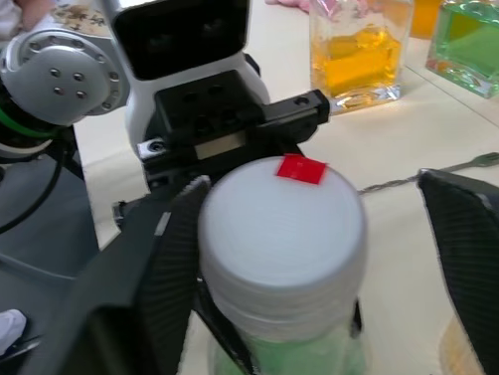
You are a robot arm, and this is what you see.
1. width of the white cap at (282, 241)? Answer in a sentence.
That'd be about 0.037 metres.
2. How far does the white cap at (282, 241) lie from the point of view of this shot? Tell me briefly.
Somewhere near 0.086 metres.
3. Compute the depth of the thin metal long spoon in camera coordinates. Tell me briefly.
Maybe 0.364 metres.
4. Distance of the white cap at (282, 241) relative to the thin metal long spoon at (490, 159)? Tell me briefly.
~0.342 metres
